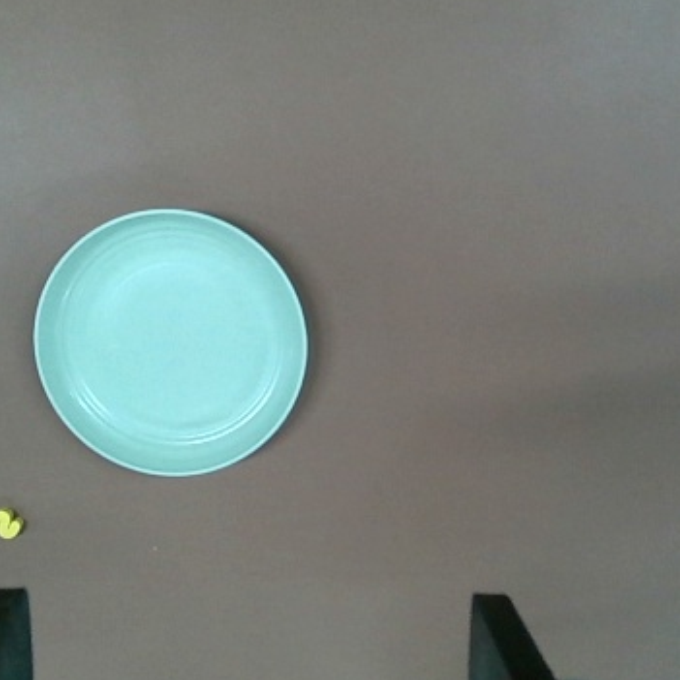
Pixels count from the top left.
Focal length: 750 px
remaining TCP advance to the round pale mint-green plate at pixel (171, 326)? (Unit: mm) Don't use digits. Four hundred five millimetres.
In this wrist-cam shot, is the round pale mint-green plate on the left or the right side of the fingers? Left.
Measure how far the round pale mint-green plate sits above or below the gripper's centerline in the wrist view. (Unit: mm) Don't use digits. Twenty-two millimetres up.
